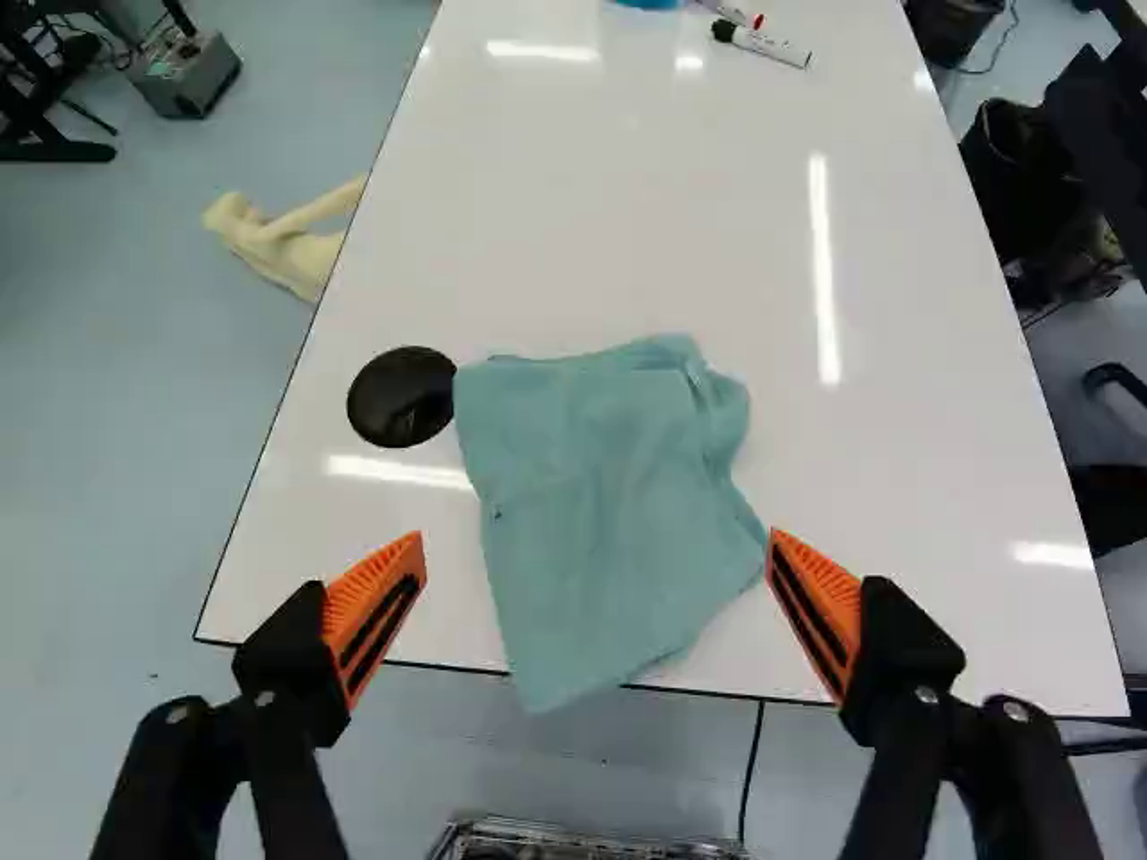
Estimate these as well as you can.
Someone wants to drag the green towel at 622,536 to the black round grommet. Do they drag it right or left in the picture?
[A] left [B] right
A
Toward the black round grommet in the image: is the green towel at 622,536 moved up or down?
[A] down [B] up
B
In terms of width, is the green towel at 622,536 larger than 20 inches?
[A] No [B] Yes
A
